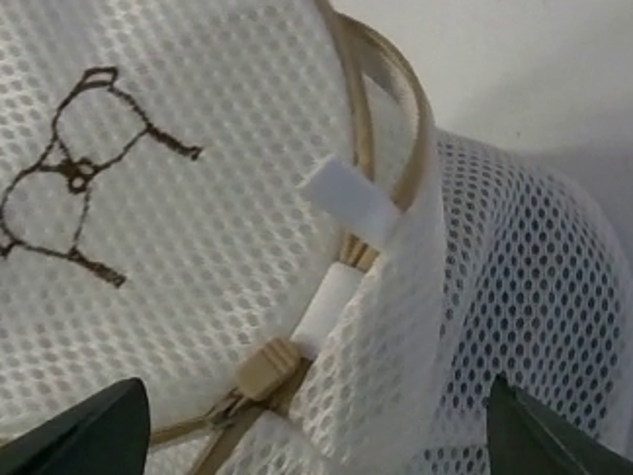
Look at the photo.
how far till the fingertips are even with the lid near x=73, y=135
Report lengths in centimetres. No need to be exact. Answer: About 8 cm.
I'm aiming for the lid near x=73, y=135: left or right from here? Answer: Left.
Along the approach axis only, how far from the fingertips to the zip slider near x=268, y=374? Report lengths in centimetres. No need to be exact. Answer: About 2 cm.
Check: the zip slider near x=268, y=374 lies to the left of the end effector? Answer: Yes.
